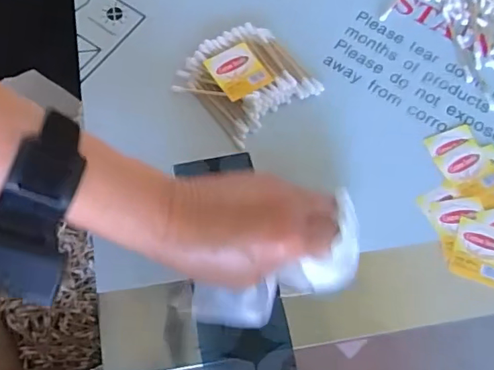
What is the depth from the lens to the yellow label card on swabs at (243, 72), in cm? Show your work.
Edge pixels: (223, 51), (254, 93)
True span parallel to the image plane ≈ 4.1 cm
Span in the image = √((254 − 223)² + (93 − 51)²) = 52 px
Focal length ≈ 500 px
Depth = focal length × true span / span in the image = 500 × 4.1 / 52 = 39.4 cm
